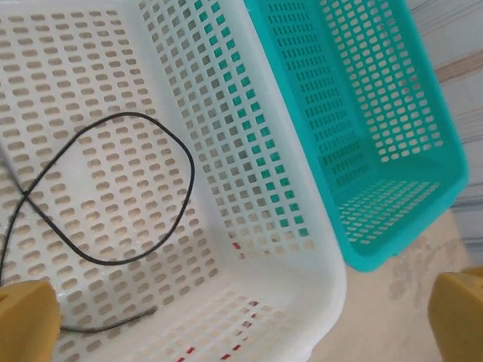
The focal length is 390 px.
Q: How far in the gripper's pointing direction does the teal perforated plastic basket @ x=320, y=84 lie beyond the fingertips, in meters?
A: 0.417 meters
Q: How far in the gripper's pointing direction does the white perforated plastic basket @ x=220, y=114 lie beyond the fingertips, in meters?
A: 0.236 meters
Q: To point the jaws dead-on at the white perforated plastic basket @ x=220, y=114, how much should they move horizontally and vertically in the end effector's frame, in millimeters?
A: 16 millimeters to the left, 43 millimeters down
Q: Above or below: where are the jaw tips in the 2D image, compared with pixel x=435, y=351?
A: Above
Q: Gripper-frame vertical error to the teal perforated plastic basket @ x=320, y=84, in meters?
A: 0.070 meters down
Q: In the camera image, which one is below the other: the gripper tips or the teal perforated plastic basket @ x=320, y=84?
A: The gripper tips
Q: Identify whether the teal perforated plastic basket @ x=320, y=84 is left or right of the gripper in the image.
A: Right
